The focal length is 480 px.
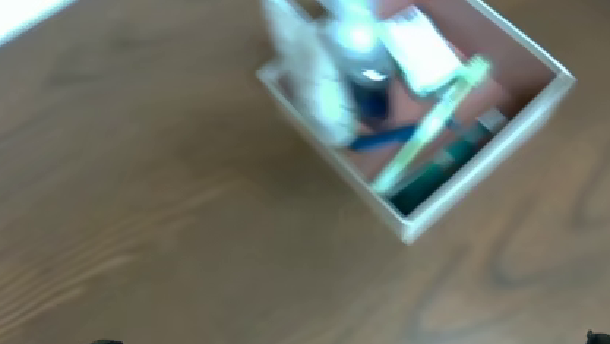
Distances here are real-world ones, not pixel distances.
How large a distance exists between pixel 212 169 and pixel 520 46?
13.05 inches

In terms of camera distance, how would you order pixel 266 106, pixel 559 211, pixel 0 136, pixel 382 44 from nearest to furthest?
pixel 382 44, pixel 559 211, pixel 266 106, pixel 0 136

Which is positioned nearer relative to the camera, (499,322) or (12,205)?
(499,322)

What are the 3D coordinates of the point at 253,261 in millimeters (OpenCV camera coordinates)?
(-51, 91, 484)

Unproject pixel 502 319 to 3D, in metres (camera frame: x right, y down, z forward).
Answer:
(0.181, 0.135, 0.416)

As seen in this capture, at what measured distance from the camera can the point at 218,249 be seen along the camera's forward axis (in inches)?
19.56

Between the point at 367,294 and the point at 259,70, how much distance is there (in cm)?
28.2

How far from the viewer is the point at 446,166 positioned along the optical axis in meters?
0.46

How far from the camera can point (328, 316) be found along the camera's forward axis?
45.0cm

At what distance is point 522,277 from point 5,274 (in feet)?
1.78

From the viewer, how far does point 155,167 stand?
545 millimetres

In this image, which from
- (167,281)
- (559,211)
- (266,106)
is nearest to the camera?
(559,211)

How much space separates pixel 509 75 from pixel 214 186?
32.5cm

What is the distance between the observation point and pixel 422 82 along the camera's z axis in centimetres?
47.9

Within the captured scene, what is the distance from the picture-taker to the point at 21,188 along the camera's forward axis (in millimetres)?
572

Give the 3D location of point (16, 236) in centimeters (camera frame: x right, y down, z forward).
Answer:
(-32.1, 7.3, 55.1)

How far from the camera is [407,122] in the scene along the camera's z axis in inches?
19.55

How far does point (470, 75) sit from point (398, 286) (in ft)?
0.74

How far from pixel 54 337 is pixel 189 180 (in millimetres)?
211

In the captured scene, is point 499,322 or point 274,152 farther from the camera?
point 274,152

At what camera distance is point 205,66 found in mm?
577

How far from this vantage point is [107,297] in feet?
1.65
